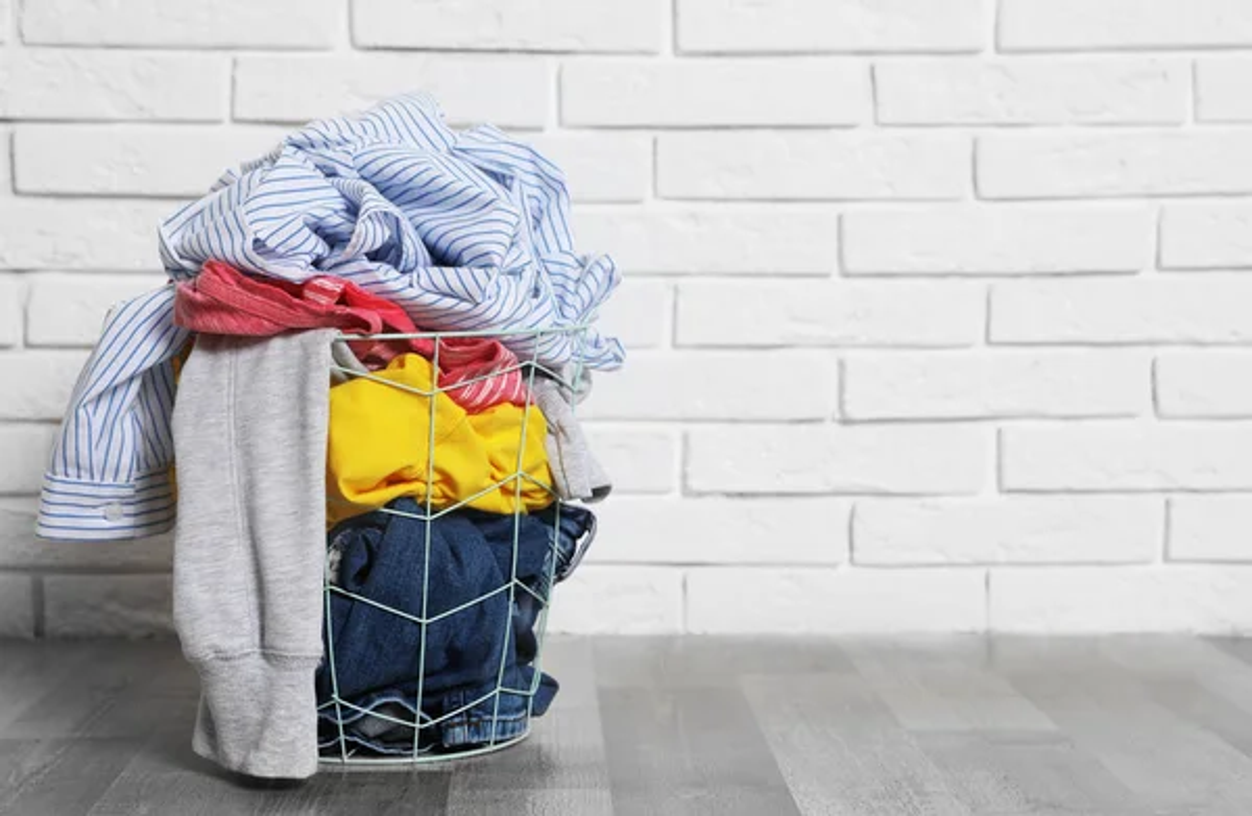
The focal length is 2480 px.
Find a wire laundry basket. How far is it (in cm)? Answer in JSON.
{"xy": [426, 618], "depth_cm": 201.3}
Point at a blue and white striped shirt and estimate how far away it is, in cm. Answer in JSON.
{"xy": [347, 228], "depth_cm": 201.3}
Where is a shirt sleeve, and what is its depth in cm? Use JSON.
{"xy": [117, 430], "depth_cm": 203.9}
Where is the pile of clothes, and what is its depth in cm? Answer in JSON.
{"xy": [351, 439], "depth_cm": 196.0}
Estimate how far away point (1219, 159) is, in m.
2.579
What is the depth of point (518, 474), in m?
2.049
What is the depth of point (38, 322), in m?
2.538
